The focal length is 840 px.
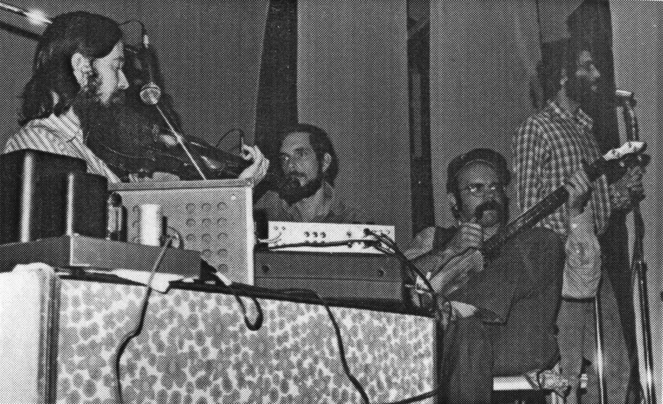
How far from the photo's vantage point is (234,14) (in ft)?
8.84

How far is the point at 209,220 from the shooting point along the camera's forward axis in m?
1.51

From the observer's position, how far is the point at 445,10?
9.92 ft

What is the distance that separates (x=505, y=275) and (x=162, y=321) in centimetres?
195

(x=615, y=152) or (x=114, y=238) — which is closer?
(x=114, y=238)

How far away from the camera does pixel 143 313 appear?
101 cm

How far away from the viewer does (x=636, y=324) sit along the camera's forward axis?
2.96 meters

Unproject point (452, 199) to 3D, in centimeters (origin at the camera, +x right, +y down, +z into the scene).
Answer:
(42, -1, 290)

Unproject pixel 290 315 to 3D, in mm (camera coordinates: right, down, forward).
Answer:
(-59, 163, 1206)

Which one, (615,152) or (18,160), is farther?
(615,152)

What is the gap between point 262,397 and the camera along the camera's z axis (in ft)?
3.81

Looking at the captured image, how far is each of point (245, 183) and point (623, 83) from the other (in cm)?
211

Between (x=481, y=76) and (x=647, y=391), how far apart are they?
4.10 feet

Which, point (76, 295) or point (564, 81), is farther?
point (564, 81)

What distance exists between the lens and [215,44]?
2641 millimetres

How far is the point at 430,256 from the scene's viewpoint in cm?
285

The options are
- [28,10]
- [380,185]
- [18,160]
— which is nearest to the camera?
[18,160]

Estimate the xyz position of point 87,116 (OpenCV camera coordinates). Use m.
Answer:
(-0.70, -0.25, 2.40)

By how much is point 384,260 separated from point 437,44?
143 cm

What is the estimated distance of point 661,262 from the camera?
9.82ft

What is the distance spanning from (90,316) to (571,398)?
221cm

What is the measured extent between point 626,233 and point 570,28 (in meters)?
0.80

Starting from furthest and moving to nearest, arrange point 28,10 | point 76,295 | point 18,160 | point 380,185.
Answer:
1. point 380,185
2. point 28,10
3. point 18,160
4. point 76,295
